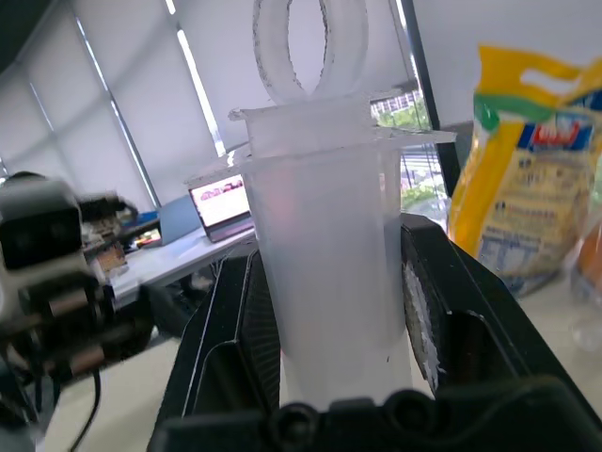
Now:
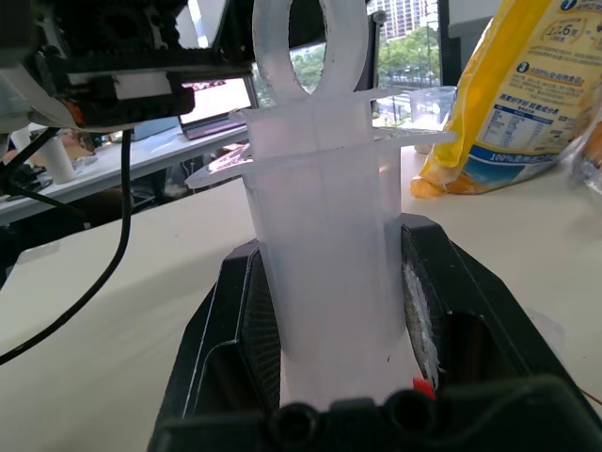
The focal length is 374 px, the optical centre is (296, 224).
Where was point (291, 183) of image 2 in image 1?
moved
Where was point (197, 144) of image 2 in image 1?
[219, 247]
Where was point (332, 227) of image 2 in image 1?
moved
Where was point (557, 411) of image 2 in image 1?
on the gripper
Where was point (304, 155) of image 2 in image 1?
moved
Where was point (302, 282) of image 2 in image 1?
moved
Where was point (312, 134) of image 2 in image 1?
moved
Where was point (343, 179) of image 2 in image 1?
moved
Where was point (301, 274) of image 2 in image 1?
moved
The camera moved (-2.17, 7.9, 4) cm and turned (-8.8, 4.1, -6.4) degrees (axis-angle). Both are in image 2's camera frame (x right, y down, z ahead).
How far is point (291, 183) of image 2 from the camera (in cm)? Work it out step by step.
Match in image 1: it moved, so can't triangulate
Estimated depth: about 7.4 cm
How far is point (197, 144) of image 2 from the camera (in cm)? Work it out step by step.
Match in image 1: (219, 247)
Lens distortion: small
Corrected for the turn = (219, 247) rotated by (8.8, -4.1, 6.4) degrees = (191, 179)
Parallax in y = 179 - 144 = 35 px
Pixels from centre = 179 - 224 = -45 px
Depth = (focal length * move down - pixels from centre * move ahead) / parallax = (374 * 7.9 - (-45) * 4) / 35 = (2954.6 - (-180)) / 35 = 3134.6 / 35 = 89.6 cm
